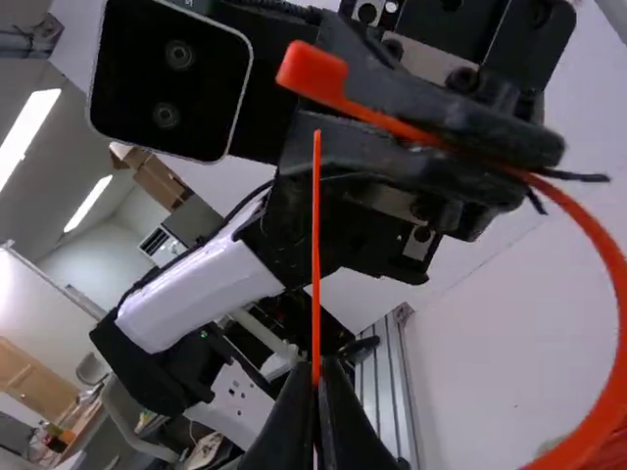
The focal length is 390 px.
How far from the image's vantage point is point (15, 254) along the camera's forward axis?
353.9 cm

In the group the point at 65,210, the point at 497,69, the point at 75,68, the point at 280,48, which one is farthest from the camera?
the point at 65,210

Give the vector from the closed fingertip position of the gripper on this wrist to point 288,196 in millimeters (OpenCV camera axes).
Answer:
(-9, -49, 33)

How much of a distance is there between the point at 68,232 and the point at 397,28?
18.045 ft

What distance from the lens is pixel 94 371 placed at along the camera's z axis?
7.430 ft

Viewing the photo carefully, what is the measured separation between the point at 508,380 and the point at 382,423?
9.00 inches

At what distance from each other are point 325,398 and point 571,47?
833mm

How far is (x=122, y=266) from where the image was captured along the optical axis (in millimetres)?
5091

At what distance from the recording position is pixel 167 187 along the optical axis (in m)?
2.801

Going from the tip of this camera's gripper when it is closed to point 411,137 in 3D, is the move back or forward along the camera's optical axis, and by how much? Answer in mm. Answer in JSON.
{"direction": "back", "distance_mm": 34}

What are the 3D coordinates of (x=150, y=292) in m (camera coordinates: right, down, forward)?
(-0.138, 0.044, 0.322)

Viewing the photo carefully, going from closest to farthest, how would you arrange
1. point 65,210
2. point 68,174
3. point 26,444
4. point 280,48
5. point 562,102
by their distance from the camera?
point 280,48 < point 562,102 < point 26,444 < point 68,174 < point 65,210

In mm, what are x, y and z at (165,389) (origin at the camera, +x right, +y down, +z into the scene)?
(-139, 139, 354)

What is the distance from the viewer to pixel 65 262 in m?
4.719

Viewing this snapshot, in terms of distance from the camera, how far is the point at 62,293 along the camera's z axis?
3.571 metres

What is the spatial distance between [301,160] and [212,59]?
1.69 inches

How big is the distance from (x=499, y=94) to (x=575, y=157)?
2.603ft

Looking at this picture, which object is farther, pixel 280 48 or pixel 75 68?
pixel 75 68

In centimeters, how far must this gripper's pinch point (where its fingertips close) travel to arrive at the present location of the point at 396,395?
67.8

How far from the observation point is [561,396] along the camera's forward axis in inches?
20.12

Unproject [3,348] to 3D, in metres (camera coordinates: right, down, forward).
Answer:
(-2.346, 0.818, 2.865)

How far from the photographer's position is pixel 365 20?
0.413ft

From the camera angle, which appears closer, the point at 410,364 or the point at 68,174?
the point at 410,364

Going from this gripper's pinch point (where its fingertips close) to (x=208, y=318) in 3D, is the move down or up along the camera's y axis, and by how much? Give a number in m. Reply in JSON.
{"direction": "down", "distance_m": 0.029}

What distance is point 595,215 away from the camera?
697 mm

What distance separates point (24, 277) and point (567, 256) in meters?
4.172

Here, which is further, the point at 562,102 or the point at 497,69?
the point at 562,102
